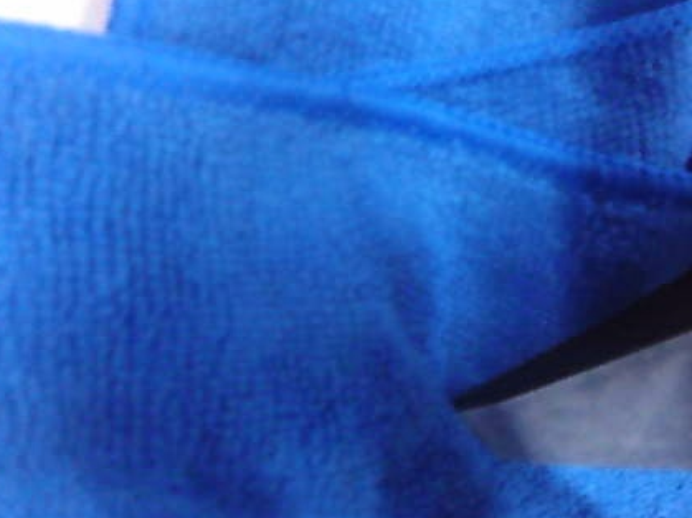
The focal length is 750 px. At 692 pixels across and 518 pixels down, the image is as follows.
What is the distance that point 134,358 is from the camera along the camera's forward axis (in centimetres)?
10.9

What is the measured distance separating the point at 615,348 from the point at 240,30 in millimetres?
78

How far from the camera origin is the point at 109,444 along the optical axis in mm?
109

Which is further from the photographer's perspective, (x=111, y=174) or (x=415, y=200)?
(x=415, y=200)

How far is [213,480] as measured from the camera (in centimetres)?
11.4

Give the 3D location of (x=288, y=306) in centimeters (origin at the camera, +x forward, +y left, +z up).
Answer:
(11.7, 0.9, -0.7)

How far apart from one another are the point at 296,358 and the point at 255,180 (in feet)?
0.092

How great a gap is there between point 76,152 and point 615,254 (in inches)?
3.71

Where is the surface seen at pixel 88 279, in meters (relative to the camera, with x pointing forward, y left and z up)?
(0.106, 0.035, -0.003)

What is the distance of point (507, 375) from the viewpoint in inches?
5.27

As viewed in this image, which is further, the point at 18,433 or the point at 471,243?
the point at 471,243

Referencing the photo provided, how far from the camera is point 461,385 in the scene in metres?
0.134

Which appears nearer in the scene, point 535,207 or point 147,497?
point 147,497

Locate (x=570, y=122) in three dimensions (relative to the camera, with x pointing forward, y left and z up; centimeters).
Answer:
(13.8, -4.2, 2.6)

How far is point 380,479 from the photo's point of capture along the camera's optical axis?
125mm

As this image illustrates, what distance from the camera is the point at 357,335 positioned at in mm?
121

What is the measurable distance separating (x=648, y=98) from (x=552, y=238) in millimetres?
33

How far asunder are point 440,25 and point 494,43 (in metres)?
0.011

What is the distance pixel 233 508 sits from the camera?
0.116m

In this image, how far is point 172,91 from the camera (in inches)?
4.31

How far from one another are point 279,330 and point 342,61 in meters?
0.045
